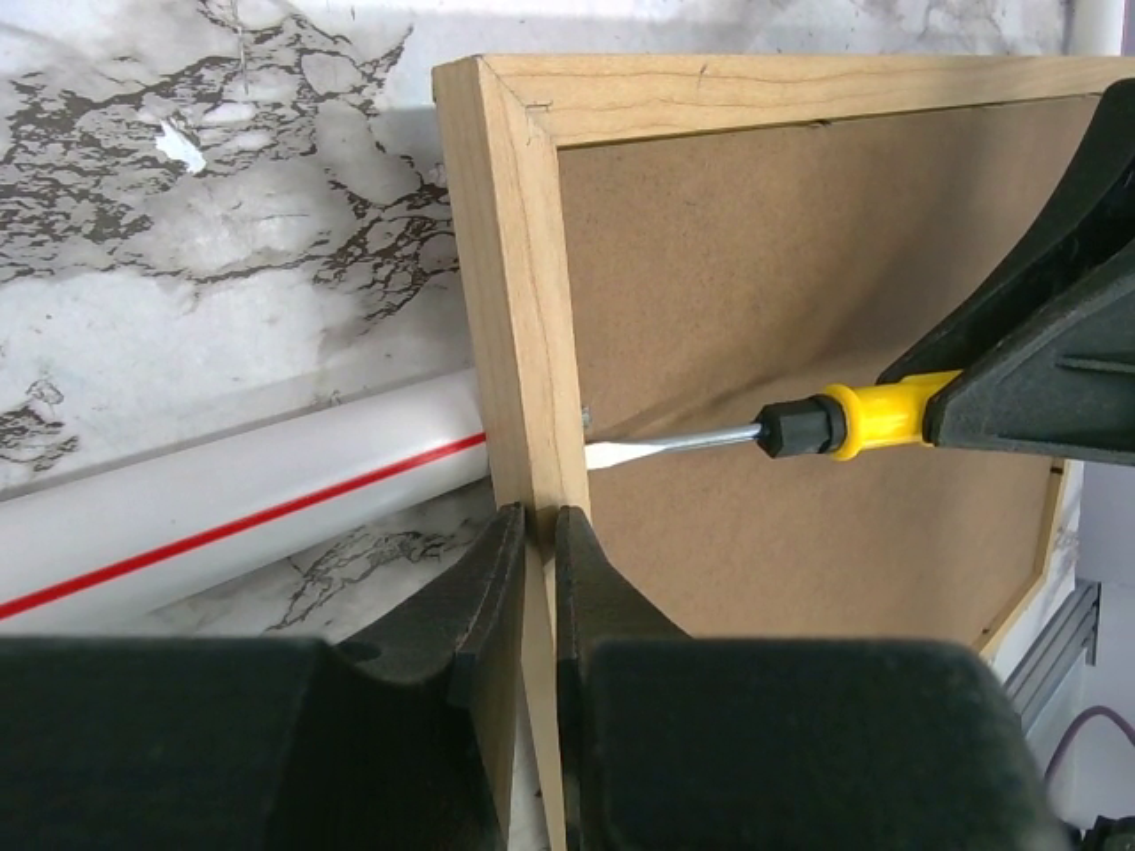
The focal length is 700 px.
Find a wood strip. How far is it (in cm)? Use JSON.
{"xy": [502, 163], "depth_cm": 12.4}
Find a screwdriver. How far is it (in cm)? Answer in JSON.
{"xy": [845, 421], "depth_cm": 16.9}
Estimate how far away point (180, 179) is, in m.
0.129
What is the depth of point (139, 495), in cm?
11.4
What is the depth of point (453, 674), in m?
0.071
